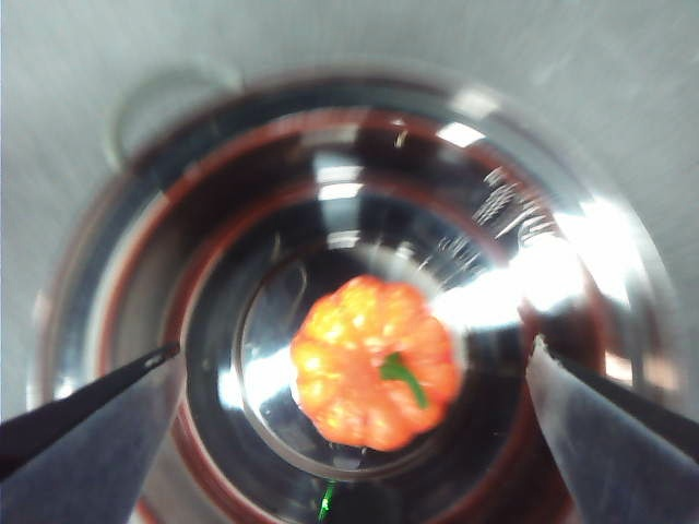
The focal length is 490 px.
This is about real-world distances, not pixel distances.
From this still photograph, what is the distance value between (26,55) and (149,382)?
1.222ft

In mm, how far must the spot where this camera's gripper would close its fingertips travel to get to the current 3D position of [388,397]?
85

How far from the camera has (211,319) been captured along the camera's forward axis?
10.56 inches

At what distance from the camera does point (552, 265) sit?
9.43 inches

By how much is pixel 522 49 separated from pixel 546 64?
2.1cm

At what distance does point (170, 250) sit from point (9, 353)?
0.17 metres

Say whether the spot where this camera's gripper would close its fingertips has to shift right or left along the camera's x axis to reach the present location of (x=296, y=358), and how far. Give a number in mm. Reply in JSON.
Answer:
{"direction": "left", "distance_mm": 29}

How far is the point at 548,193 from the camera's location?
218 mm

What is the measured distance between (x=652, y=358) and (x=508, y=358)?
102mm

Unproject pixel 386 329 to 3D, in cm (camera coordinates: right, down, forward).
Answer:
(1.2, 3.0, 21.8)

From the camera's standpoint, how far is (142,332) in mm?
219

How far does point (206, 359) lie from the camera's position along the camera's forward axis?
266mm

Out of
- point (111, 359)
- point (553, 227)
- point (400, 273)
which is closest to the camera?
point (111, 359)

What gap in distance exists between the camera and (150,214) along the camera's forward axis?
204 millimetres

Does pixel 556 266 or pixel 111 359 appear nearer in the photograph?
pixel 111 359

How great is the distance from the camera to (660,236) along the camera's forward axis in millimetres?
339

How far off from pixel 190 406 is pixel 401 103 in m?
0.19

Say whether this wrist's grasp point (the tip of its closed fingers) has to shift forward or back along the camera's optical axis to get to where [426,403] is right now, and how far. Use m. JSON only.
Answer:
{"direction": "forward", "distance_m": 0.079}

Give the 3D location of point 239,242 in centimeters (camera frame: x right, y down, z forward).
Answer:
(-6.5, -1.0, 26.9)

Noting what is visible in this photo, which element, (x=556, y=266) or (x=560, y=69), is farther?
(x=560, y=69)

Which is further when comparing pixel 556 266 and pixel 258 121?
pixel 556 266

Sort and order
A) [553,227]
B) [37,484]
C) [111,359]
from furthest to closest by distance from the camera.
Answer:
1. [553,227]
2. [111,359]
3. [37,484]

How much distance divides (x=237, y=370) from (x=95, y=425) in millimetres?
197

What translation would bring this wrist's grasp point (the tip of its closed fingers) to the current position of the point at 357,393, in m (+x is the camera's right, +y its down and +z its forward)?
(0.000, 0.031, 0.078)

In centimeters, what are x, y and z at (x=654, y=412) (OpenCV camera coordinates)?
(5.7, 2.9, 9.5)

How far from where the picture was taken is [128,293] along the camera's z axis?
0.21m

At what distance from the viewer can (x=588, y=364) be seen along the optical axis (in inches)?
8.67
